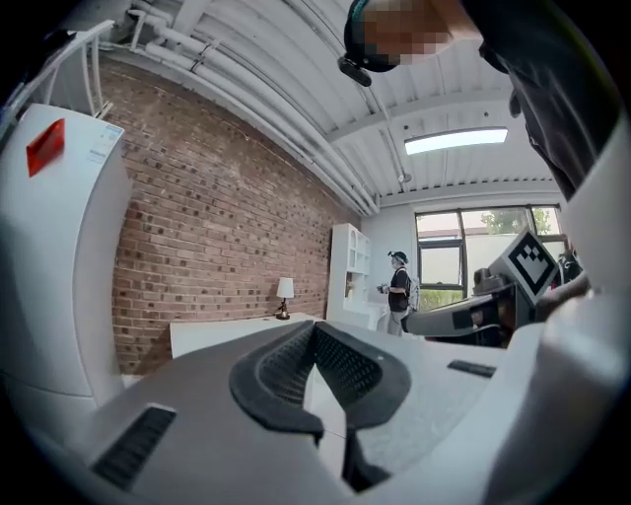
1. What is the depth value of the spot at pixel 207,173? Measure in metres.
0.889
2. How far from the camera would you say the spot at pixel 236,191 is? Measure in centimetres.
108.4
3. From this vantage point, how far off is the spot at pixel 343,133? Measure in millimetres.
1431
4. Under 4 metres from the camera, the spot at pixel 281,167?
yep
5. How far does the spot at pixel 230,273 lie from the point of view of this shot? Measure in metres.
1.041
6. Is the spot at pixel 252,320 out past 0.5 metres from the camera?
yep
